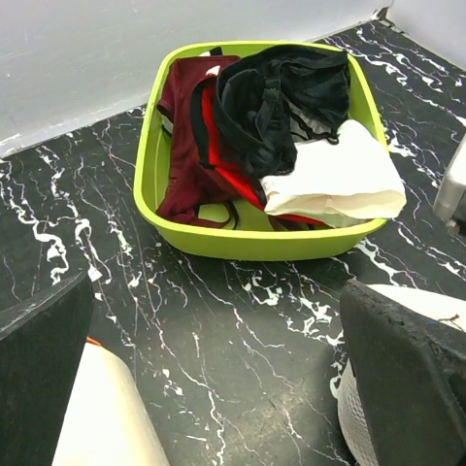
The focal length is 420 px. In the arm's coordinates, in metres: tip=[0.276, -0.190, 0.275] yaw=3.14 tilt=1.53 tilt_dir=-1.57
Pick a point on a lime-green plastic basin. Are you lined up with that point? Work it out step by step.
Lime-green plastic basin: pixel (249, 243)
Spot straight below the gripper: (217, 448)
Offset right in the picture: about 0.030 m
Offset up in the picture: about 0.171 m
Picture right, in the arm's axes = (cos(yaw), sin(yaw)) = (cos(3.14), sin(3.14)) = (-1.000, 0.002)
Picture up, in the arm's axes = (-sin(yaw), cos(yaw)) = (-0.002, -1.000)
Move = offset right * picture right + offset up * picture up = 0.030 * (-1.000, 0.002) + 0.171 * (-0.002, -1.000) = (-0.030, -0.171) m
Goal = tip + move = (0.276, -0.190) + (-0.030, -0.171) = (0.246, -0.361) m
Distance to move = sqrt((-0.030)^2 + (-0.171)^2) = 0.174 m
Lined up (within 0.02 m)? 0.174 >= 0.02, so no
